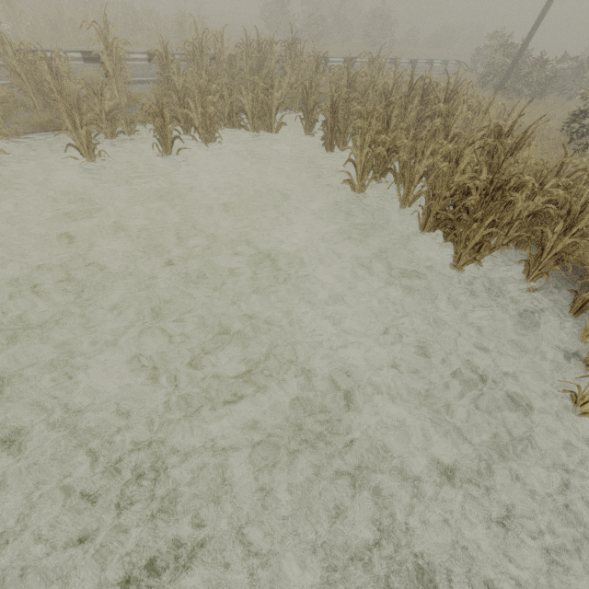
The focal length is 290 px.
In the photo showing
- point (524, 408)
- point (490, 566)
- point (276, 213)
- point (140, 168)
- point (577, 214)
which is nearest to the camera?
point (490, 566)

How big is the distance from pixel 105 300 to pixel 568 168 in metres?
11.0

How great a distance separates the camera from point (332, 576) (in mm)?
2412

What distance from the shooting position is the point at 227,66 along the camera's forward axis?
32.0 feet

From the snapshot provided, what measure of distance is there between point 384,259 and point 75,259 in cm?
530

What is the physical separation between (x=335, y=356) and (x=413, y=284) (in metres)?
1.97

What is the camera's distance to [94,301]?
170 inches

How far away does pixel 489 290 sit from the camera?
4.75 metres

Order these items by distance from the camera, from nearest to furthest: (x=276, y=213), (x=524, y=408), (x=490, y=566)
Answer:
(x=490, y=566), (x=524, y=408), (x=276, y=213)

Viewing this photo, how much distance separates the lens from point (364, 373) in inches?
146

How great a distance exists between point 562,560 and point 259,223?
6.00 meters

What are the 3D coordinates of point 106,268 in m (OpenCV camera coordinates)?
(-3.10, -0.43, 4.85)

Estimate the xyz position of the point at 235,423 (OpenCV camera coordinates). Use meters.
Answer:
(-0.66, 1.43, 3.27)

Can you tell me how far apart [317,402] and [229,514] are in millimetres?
1362

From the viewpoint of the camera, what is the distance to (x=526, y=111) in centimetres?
1262

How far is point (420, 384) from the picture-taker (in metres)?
3.61

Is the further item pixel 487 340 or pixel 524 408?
pixel 487 340

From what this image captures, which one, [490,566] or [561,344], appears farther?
[561,344]

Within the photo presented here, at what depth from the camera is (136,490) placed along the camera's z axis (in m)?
2.76

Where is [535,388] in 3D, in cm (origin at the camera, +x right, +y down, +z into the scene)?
(291, 114, 357)

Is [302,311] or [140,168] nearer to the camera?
[302,311]

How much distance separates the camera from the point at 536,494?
9.21 ft
